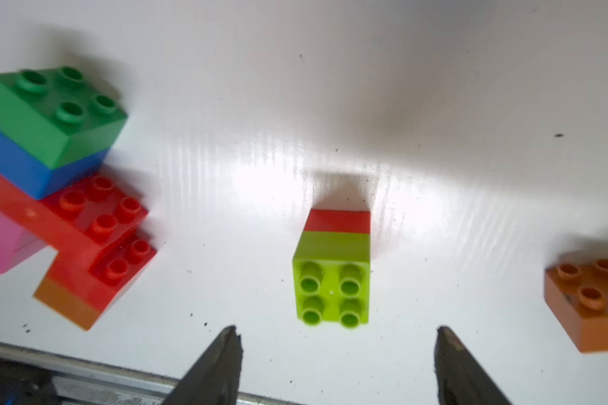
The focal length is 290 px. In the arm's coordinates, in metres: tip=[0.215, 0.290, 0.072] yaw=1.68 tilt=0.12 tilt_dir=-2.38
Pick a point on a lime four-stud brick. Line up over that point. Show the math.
Lime four-stud brick: at (332, 282)
Going straight down, the gripper lands at: (342, 289)
Error right in the image ~ -0.004 m
Error up in the image ~ 0.001 m
Image right, in the arm's axes = (cos(yaw), sin(yaw)) = (cos(1.68), sin(1.68)) = (-0.109, 0.994)
Image up, in the arm's axes = (-sin(yaw), cos(yaw)) = (-0.994, -0.109)
Move = error right * image right + error up * image up = -0.004 * (-0.109, 0.994) + 0.001 * (-0.994, -0.109) = (-0.001, -0.004) m
Goal = tip + move = (0.215, 0.290) + (-0.001, -0.004) = (0.214, 0.286) m
Distance to move = sqrt((-0.001)**2 + (-0.004)**2) = 0.004 m
Lined up before moving (within 0.02 m)? 0.004 < 0.02, so yes
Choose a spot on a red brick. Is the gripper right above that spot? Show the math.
Red brick: at (337, 220)
Going straight down, the gripper lands at: (342, 289)
Error right in the image ~ -0.004 m
Error up in the image ~ 0.015 m
Image right, in the arm's axes = (cos(yaw), sin(yaw)) = (cos(1.68), sin(1.68)) = (-0.109, 0.994)
Image up, in the arm's axes = (-sin(yaw), cos(yaw)) = (-0.994, -0.109)
Move = error right * image right + error up * image up = -0.004 * (-0.109, 0.994) + 0.015 * (-0.994, -0.109) = (-0.014, -0.006) m
Goal = tip + move = (0.215, 0.290) + (-0.014, -0.006) = (0.201, 0.284) m
Distance to move = sqrt((-0.014)**2 + (-0.006)**2) = 0.015 m
Lined up (within 0.02 m)? 0.015 < 0.02, so yes
